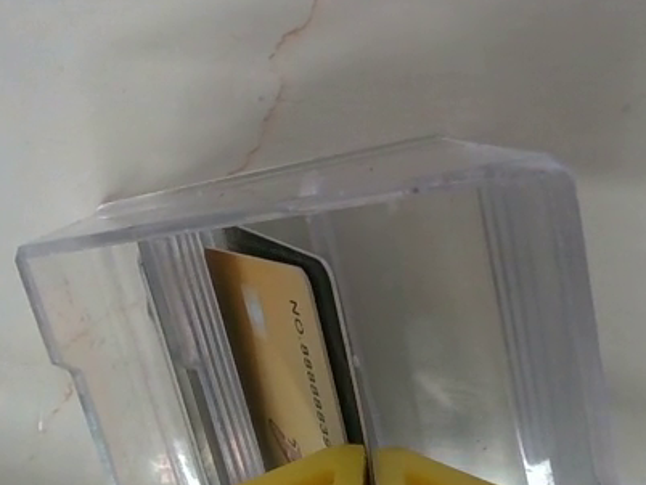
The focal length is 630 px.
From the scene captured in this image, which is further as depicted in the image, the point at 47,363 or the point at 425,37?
the point at 47,363

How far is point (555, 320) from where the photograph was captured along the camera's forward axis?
0.135m

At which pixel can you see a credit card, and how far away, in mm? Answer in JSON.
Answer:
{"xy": [273, 362], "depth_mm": 121}

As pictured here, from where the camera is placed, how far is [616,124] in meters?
0.122

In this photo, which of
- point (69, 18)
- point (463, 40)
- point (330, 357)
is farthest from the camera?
point (69, 18)

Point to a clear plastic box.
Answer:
(535, 330)

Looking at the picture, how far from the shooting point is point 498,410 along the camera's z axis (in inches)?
5.70

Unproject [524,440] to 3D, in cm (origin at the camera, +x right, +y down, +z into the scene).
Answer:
(4.7, 4.7, 14.5)

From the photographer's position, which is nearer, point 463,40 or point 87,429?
point 463,40

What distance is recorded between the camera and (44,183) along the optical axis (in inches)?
6.77

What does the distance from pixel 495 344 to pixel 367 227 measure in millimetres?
40

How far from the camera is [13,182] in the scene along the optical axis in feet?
0.575

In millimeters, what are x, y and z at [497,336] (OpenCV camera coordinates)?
(40, 21, 140)

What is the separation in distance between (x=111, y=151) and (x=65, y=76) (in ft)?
0.072

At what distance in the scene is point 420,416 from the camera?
0.498ft

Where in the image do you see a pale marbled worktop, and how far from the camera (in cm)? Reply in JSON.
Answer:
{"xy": [94, 24], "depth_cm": 15.5}

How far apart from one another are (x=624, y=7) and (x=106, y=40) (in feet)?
0.381

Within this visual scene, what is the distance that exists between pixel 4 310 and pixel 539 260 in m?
0.150

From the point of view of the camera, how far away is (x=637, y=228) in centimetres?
12.5

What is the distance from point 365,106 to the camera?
138 millimetres
